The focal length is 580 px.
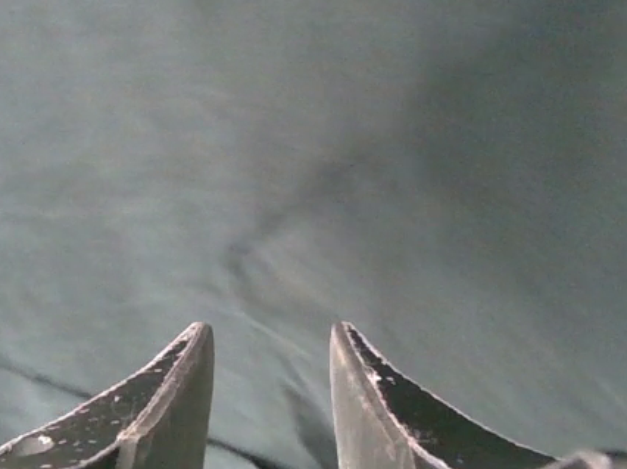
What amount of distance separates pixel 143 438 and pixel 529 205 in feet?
0.359

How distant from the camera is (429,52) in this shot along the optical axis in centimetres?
14.5

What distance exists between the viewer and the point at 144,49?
197mm

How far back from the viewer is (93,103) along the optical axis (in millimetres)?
223

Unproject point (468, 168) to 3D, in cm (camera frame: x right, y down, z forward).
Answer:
(4.0, -1.7, 15.0)

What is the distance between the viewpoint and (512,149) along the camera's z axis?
14.3 cm

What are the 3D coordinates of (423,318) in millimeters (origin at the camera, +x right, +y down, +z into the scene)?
(33, 25, 175)

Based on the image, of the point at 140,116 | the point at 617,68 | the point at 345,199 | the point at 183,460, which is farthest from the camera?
the point at 140,116

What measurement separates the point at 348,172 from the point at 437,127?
0.102 feet

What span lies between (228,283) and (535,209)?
11.5 cm

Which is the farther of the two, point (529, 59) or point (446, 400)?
point (446, 400)

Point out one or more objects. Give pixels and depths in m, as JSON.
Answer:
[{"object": "creased black t-shirt", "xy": [433, 118], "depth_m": 0.150}]

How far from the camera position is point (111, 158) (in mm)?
228

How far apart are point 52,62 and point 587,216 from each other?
0.202 metres

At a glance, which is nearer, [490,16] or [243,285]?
[490,16]

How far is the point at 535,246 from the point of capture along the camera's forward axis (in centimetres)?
14.8

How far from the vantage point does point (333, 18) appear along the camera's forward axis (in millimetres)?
155

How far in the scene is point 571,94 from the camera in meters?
0.131
